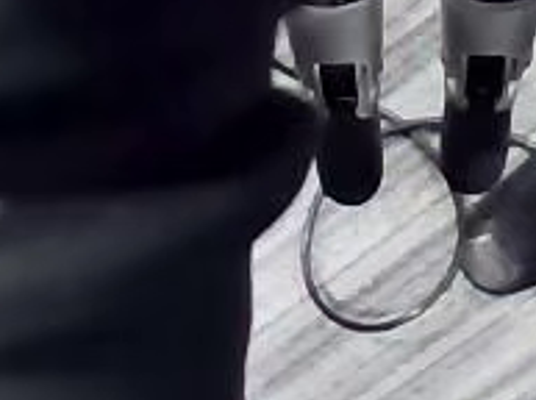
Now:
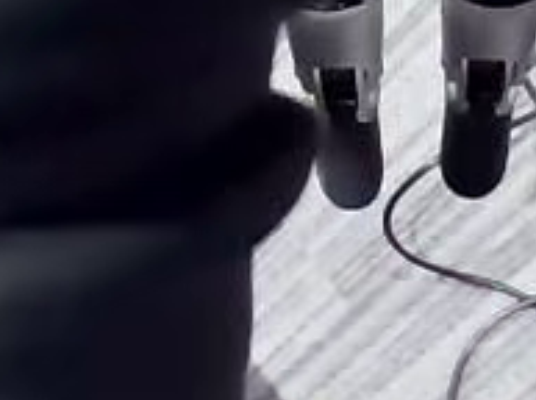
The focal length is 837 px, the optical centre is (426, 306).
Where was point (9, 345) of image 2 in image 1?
on the gripper
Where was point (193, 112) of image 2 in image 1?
on the gripper
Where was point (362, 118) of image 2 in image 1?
on the gripper
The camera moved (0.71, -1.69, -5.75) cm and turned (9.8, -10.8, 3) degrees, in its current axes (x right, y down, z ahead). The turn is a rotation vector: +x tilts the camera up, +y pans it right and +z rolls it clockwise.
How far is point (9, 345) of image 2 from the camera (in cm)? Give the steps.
Match in image 1: it moves with the camera, so can't triangulate
Estimated depth ≈ 5.2 cm
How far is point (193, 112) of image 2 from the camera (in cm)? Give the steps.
Match in image 1: it moves with the camera, so can't triangulate
Estimated depth ≈ 5.3 cm
